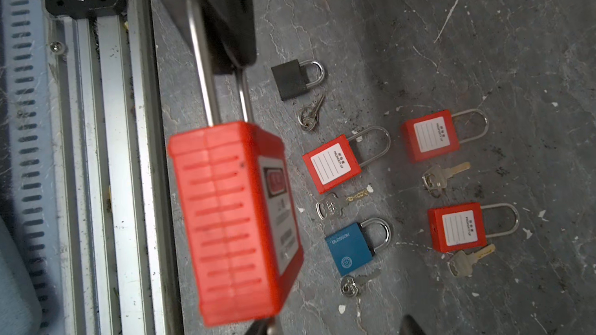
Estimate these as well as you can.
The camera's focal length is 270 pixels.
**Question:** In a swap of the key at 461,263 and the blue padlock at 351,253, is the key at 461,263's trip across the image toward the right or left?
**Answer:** Left.

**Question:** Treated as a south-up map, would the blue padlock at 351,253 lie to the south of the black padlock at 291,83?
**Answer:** No.

